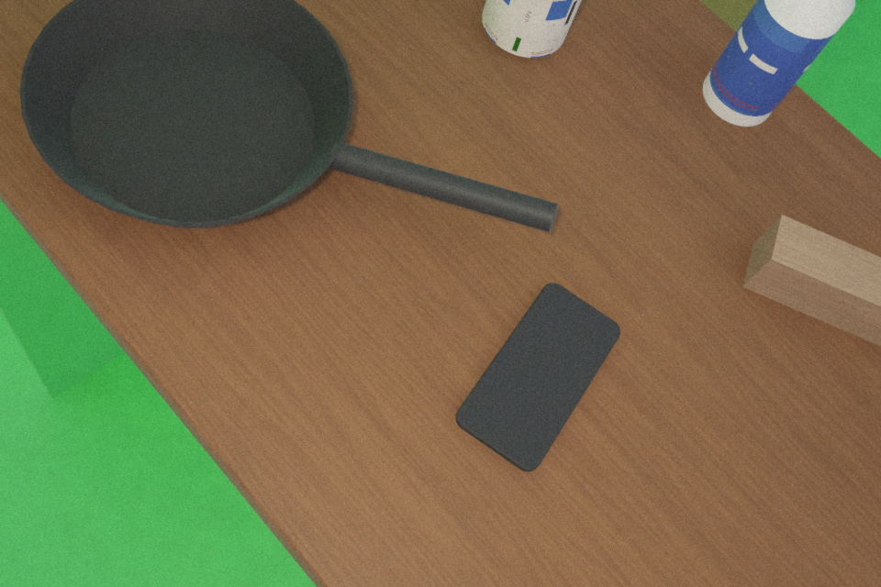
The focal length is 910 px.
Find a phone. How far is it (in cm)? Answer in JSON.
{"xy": [538, 377], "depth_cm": 66.7}
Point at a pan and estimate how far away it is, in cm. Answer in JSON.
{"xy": [211, 113], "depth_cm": 72.4}
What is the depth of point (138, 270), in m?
0.657
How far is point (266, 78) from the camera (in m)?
0.748
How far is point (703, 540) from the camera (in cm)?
64.3
